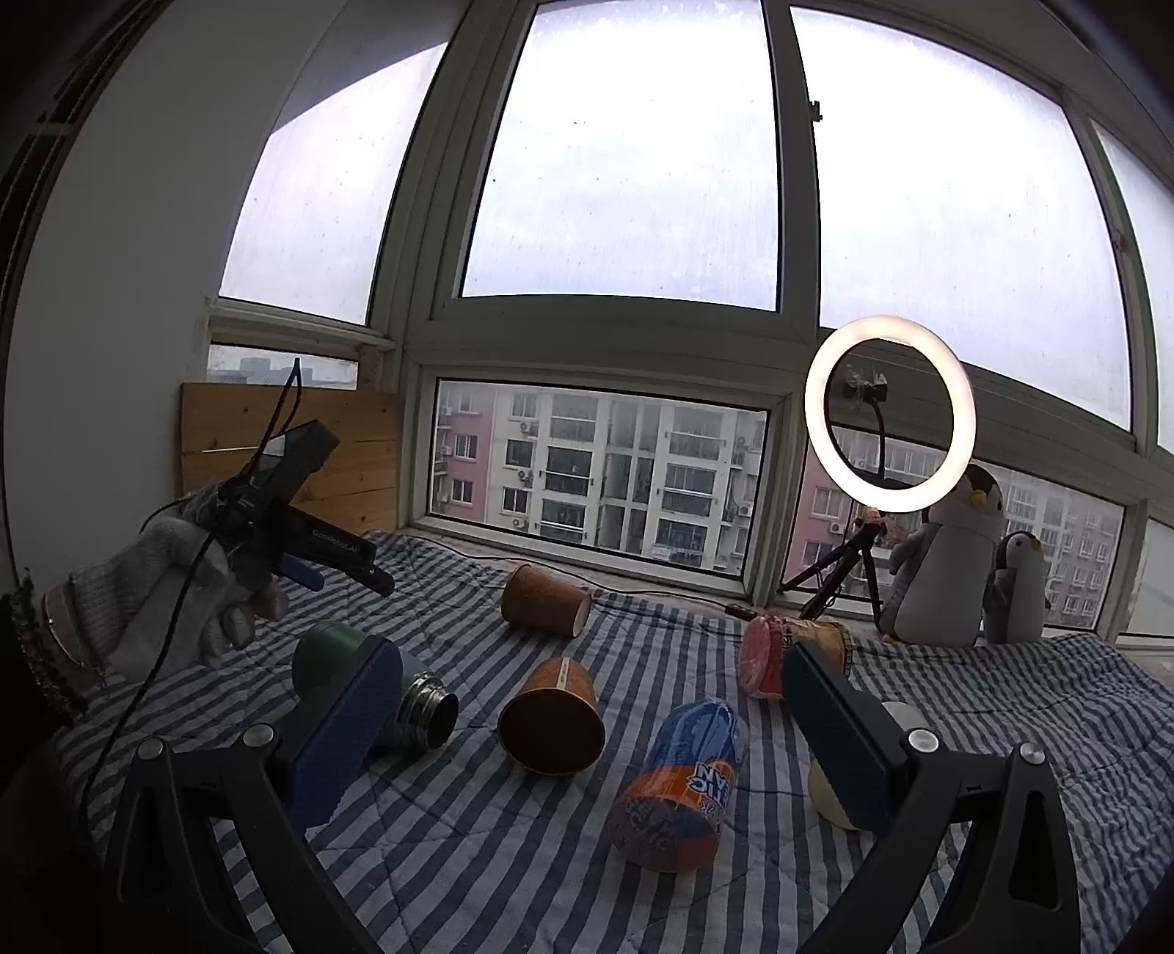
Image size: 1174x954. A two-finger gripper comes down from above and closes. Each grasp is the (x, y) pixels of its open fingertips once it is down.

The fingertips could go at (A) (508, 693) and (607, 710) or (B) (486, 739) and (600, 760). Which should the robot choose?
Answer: A

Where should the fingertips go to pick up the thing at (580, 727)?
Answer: [[510, 693], [604, 704]]

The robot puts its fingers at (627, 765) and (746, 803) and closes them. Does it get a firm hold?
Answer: Yes

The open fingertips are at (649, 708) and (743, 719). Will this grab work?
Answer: No

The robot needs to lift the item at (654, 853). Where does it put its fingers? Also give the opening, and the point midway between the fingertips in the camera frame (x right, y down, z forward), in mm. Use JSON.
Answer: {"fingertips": [[630, 762], [748, 795]], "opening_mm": 83, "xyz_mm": [66, 178, 256]}

